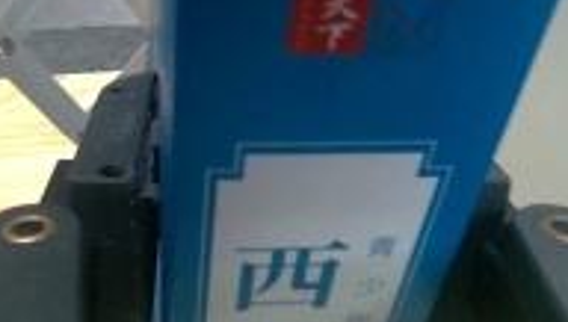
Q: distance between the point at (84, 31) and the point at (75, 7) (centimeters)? It comes to 11.0 centimeters.
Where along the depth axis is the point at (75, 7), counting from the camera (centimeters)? Approximately 153.3 centimeters.
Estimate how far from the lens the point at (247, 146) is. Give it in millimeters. 61 millimeters, roughly.
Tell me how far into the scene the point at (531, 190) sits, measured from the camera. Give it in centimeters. Approximately 25.5 centimeters.
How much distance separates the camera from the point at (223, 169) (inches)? Depth: 2.4 inches.
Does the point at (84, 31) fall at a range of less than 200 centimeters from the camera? Yes.
